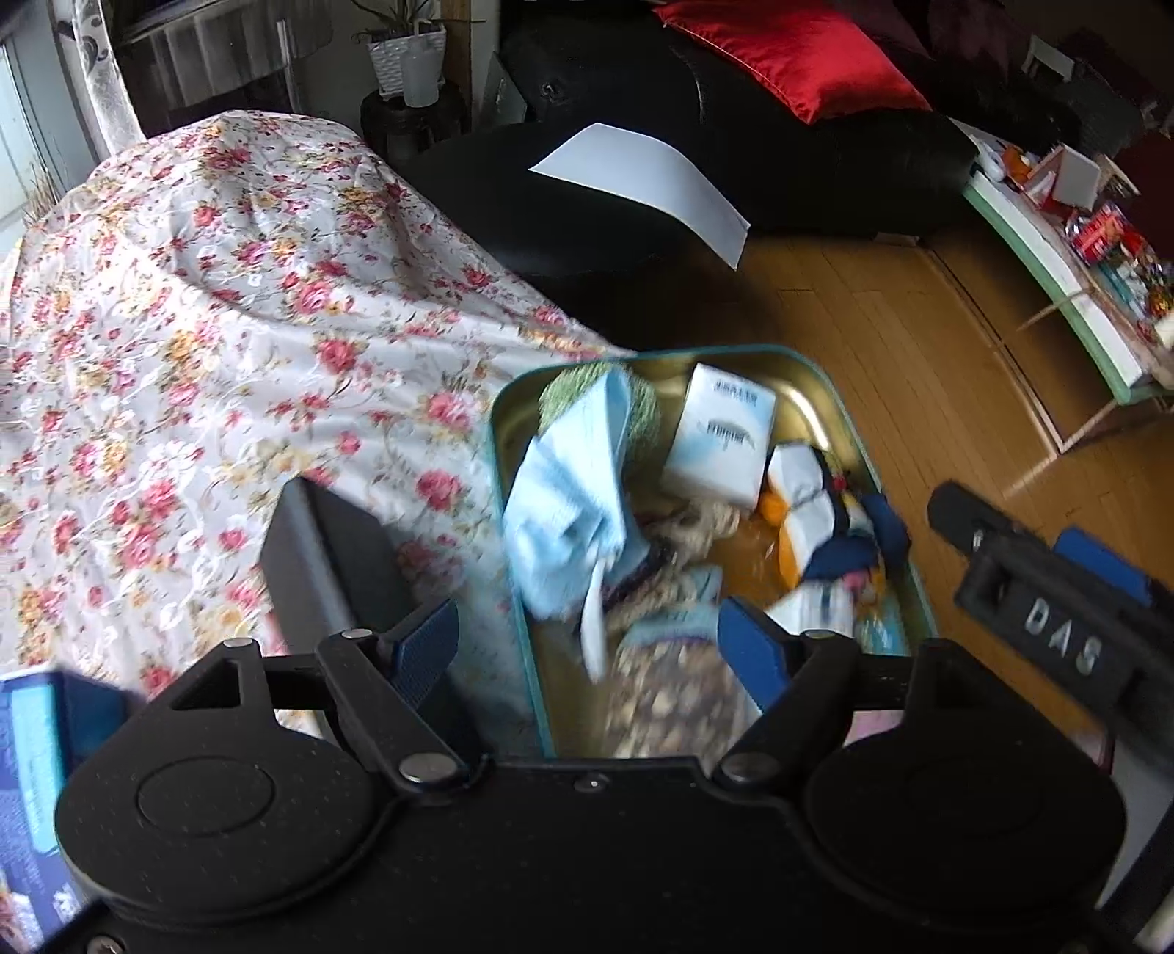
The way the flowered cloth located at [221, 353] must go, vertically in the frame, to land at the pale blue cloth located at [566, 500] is down.
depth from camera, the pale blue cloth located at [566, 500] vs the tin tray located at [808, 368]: closer
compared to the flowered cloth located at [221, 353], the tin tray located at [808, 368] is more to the right in this shot.
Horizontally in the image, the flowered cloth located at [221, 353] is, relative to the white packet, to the left.
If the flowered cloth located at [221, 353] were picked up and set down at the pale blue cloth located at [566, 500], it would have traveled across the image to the right.
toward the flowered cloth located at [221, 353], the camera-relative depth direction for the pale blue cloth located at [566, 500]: farther
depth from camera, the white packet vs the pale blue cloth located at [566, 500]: farther
